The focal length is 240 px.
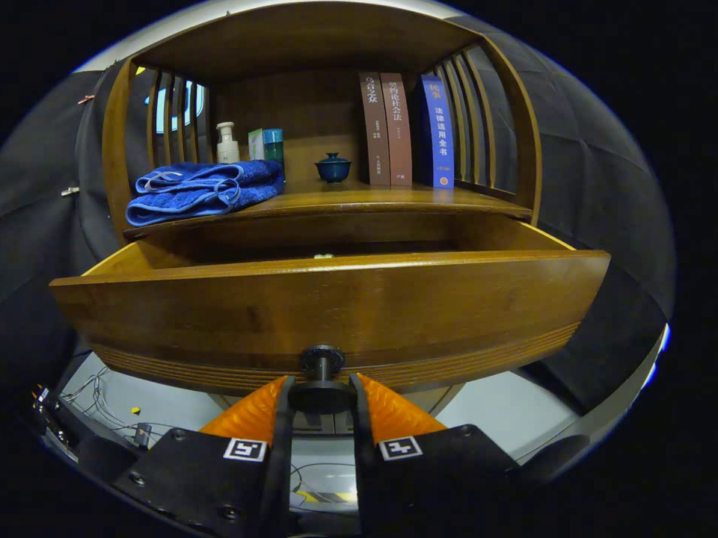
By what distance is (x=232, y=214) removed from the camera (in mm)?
216

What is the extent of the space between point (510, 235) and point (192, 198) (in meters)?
0.375

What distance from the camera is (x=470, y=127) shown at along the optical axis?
326 mm

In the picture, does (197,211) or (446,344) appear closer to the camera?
(446,344)

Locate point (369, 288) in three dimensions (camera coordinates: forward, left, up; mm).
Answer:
(128, -6, -12)

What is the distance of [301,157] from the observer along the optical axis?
499mm

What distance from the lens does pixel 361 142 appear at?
49.4 centimetres

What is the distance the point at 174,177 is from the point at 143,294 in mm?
207

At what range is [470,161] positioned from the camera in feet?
1.205

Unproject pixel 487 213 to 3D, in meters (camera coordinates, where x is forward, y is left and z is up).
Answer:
(0.248, -0.149, 0.073)

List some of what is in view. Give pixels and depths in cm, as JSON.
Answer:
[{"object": "drawer", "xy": [326, 314], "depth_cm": 13.2}, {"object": "countertop", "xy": [363, 200], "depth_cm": 24.5}, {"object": "blue towel", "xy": [203, 190], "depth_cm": 20.9}]

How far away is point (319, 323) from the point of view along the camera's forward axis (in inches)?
5.28

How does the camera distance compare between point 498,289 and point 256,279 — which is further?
point 498,289

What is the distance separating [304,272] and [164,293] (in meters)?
0.090

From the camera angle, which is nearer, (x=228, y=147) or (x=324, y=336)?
(x=324, y=336)

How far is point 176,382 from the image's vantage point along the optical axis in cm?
13.1

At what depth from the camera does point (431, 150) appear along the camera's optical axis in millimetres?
362

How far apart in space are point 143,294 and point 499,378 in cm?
88.9
